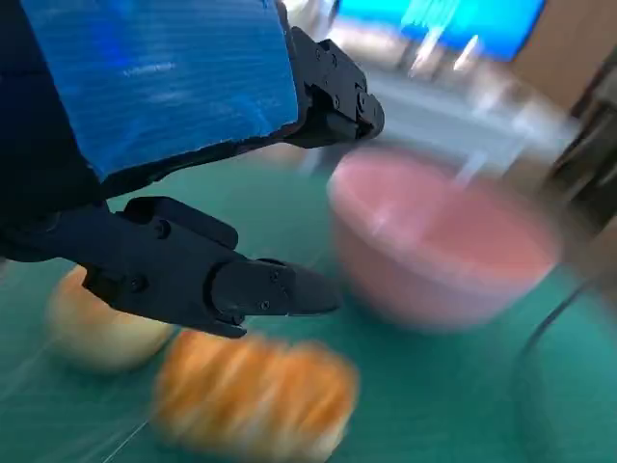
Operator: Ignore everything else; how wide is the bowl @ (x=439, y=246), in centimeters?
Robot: 15.4 cm
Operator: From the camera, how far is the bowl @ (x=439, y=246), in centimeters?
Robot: 40.2 cm
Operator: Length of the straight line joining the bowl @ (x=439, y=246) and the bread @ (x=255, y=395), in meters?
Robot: 0.277 m
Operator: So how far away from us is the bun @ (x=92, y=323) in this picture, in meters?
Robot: 0.212 m
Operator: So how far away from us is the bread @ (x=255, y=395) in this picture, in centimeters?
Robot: 19.0 cm
